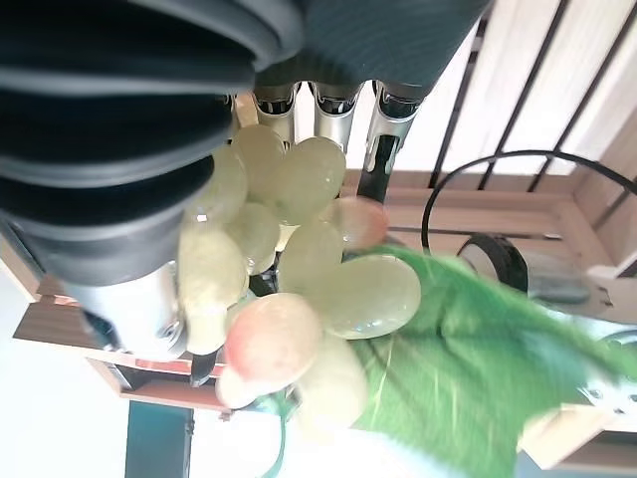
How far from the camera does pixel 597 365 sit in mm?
104

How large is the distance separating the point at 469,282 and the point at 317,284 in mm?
63

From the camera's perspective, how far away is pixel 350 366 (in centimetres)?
9.7

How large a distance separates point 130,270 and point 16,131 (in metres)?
0.030

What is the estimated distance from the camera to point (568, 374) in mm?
109

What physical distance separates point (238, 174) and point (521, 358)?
0.117 metres

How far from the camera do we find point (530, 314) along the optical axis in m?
0.111

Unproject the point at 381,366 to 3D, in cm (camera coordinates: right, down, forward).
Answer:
(2.8, 4.1, 11.3)

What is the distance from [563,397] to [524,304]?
3.4 cm

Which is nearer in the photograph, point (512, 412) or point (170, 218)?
point (170, 218)

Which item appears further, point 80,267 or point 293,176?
point 293,176

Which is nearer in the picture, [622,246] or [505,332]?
[505,332]

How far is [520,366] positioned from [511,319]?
0.055 ft

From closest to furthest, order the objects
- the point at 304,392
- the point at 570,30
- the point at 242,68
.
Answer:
the point at 242,68
the point at 304,392
the point at 570,30

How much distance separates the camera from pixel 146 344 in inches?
3.44

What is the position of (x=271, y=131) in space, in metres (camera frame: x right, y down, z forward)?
(-0.011, -0.041, 0.106)

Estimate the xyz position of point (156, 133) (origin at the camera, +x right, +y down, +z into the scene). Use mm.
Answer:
(-24, -20, 52)

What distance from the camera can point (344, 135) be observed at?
14.9cm

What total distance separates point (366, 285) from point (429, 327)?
0.042m

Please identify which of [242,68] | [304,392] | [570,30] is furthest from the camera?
[570,30]

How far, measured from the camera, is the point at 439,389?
11.2 cm

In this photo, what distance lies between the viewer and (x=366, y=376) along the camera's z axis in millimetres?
110

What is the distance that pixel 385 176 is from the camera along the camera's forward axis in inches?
5.06
